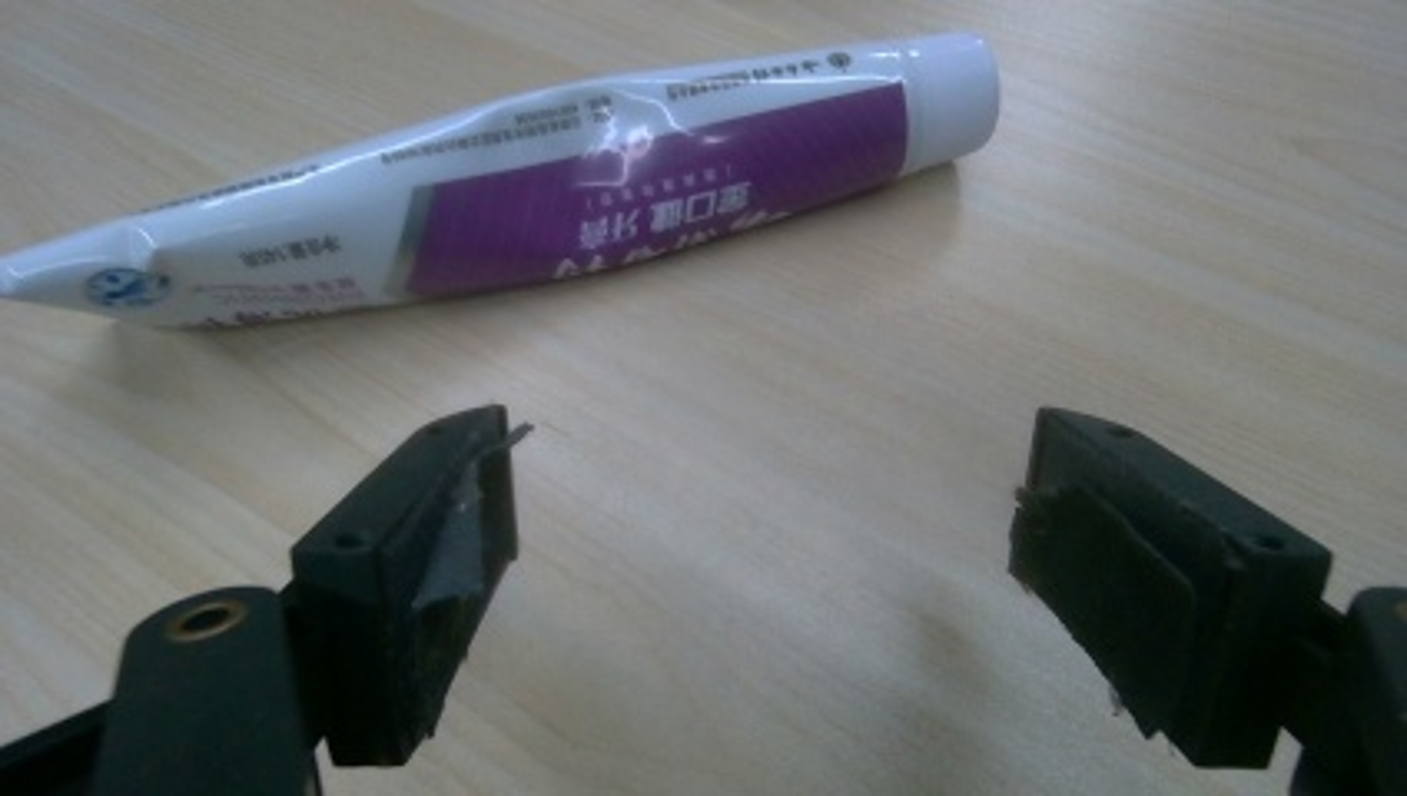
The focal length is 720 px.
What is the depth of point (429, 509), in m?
0.071
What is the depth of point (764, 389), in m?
0.148
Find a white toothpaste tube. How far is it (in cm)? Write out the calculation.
Location: (589, 174)
Edges: (482, 106), (519, 282)
Span in the image = √((519 − 482)² + (282 − 106)²) = 180 px
Real span ≈ 3.4 cm
Distance = focal length × real span / span in the image = 720 × 3.4 / 180 = 13.6 cm
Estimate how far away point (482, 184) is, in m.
0.139
